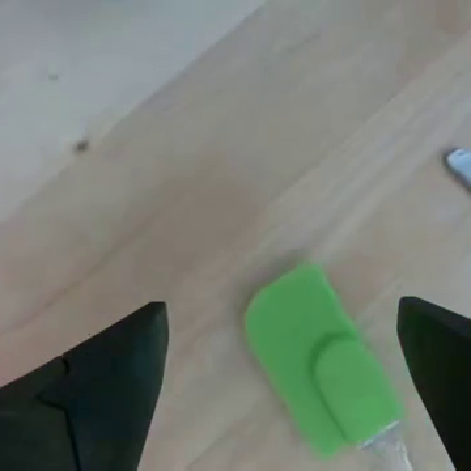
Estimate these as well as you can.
Fingertips: closer than 20 millimeters to the green spatula at (x=319, y=363)? No.
